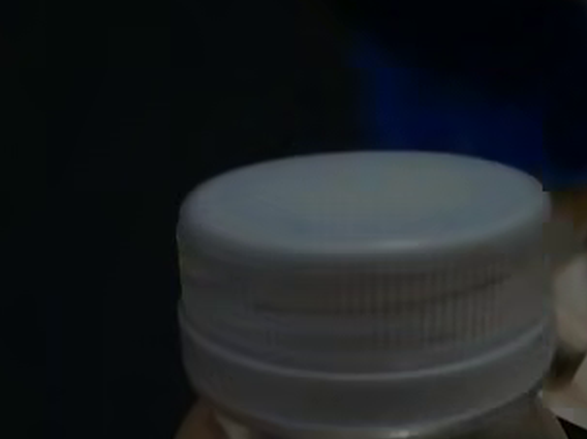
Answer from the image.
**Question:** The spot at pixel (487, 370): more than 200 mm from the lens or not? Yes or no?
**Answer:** no

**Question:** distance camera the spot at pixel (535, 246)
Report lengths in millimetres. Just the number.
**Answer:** 66

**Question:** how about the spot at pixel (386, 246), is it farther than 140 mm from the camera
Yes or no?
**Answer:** no

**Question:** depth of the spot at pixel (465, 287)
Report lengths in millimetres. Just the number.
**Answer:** 62

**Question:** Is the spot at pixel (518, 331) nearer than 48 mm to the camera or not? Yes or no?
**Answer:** no

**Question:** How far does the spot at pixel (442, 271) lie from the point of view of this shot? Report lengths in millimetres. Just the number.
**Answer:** 61

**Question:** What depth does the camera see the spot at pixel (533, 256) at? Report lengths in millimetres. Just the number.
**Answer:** 66

